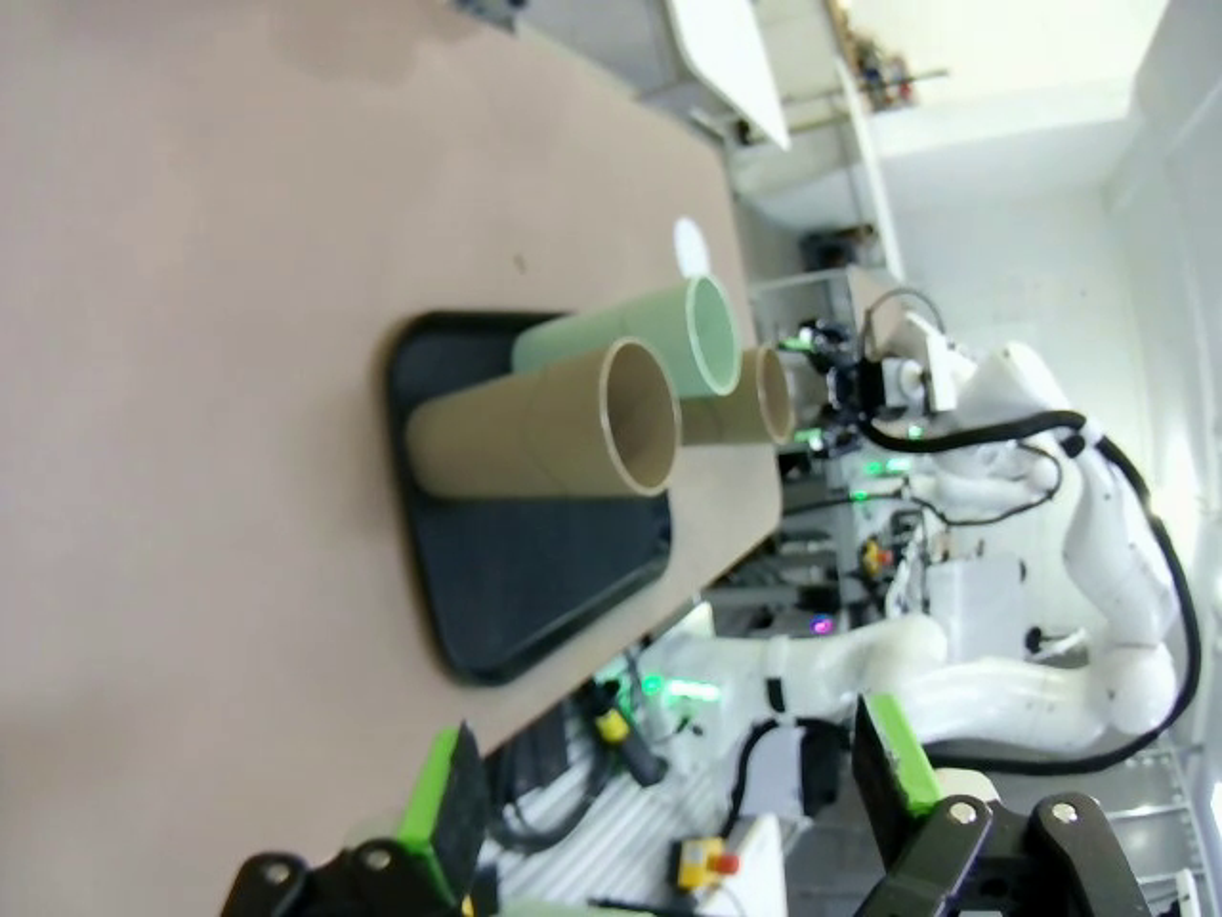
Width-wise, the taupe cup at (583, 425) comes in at 7.1cm.
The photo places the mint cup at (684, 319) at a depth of 44.7cm.
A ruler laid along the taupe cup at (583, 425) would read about 16.6cm.
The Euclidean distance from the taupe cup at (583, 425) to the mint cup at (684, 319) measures 13.8cm.
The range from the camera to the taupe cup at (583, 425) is 35.0cm.
